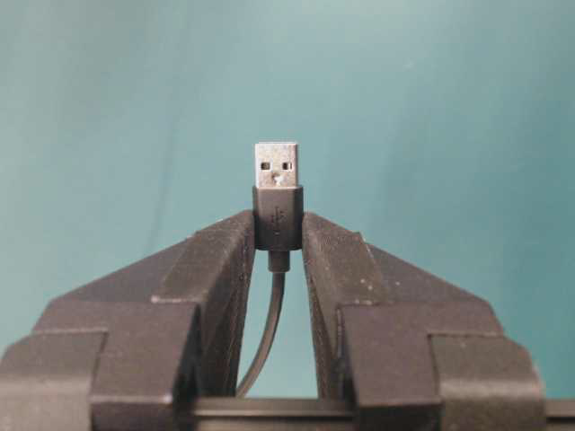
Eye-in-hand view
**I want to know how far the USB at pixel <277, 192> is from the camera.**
about 0.159 metres

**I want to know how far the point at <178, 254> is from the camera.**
about 0.103 metres

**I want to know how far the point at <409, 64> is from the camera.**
about 0.289 metres

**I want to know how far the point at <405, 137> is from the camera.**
about 0.292 metres

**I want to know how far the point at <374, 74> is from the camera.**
about 0.283 metres

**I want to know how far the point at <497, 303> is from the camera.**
about 0.318 metres

